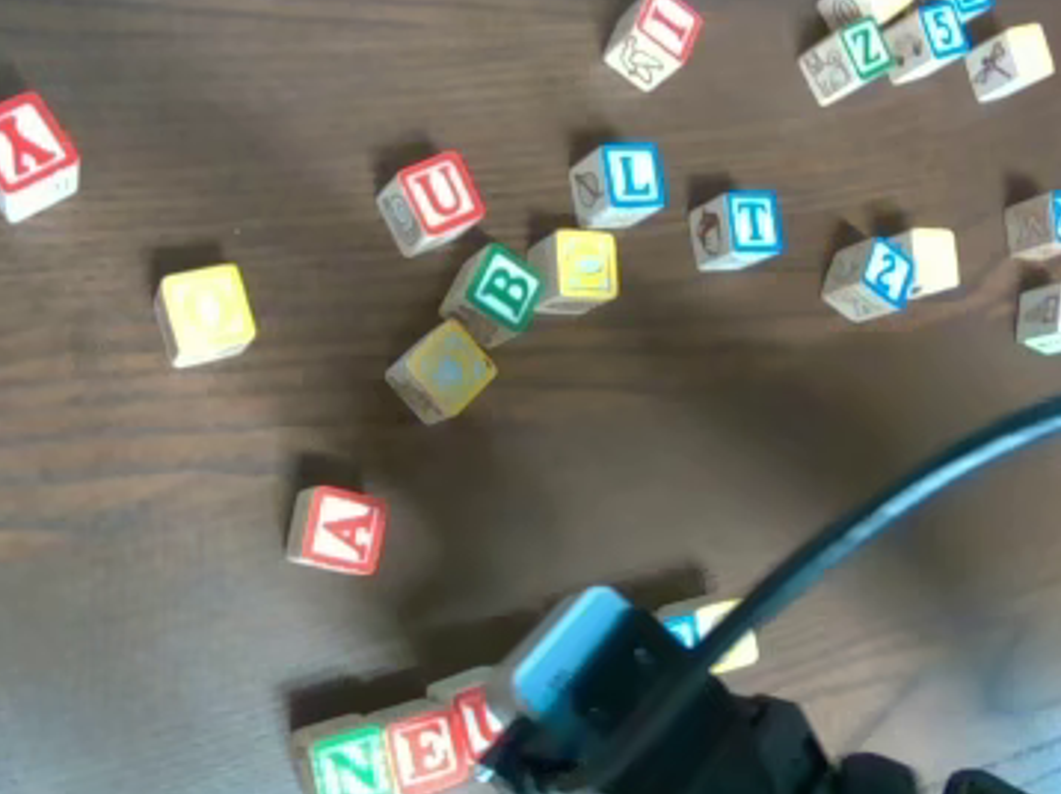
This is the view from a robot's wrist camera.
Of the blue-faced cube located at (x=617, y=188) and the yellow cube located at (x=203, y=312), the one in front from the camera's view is the yellow cube.
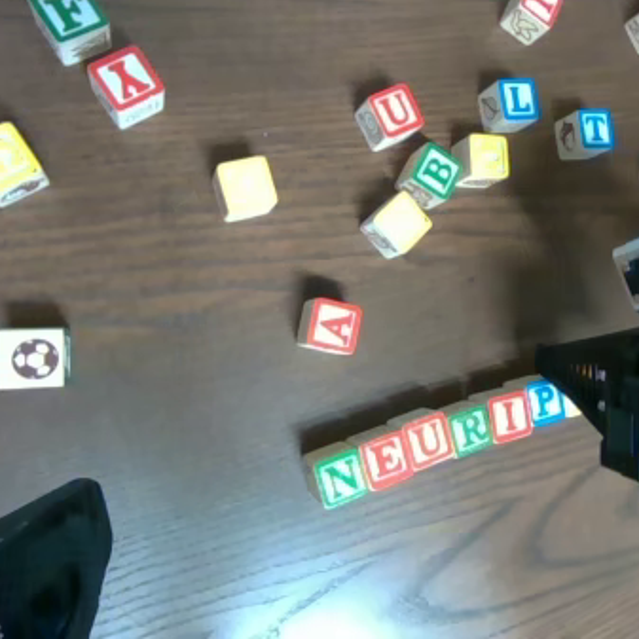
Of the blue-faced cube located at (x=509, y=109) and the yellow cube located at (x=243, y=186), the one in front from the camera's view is the yellow cube.
